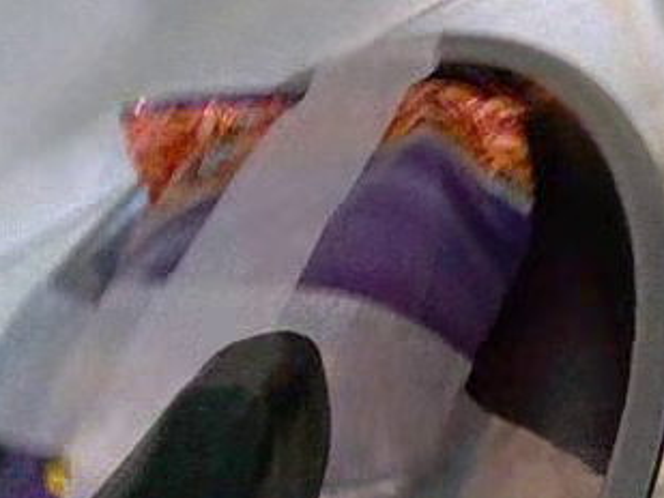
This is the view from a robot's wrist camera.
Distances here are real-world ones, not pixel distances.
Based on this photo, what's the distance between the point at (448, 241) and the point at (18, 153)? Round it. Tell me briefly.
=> It comes to 18 centimeters.
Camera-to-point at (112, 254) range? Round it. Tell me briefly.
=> That's 20 centimeters.
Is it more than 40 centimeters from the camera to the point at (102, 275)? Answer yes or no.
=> No.
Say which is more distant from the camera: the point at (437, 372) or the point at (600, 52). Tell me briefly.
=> The point at (600, 52) is the farther one.
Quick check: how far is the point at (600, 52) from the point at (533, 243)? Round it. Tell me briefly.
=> I get 16 centimeters.
